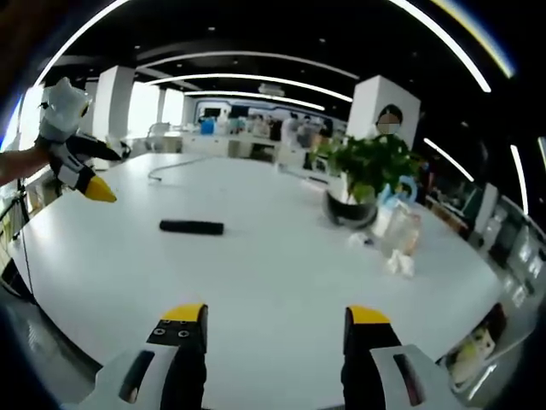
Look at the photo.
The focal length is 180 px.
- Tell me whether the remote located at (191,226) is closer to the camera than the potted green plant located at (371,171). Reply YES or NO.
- YES
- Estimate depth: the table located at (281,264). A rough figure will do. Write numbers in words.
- three hundred thirty-two millimetres
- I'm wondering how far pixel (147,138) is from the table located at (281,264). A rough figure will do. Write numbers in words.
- three thousand two hundred sixty-four millimetres
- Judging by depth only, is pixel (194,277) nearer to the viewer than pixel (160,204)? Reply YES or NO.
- YES
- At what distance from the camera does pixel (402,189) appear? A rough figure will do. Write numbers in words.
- four hundred twelve millimetres
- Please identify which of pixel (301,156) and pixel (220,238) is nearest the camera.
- pixel (220,238)
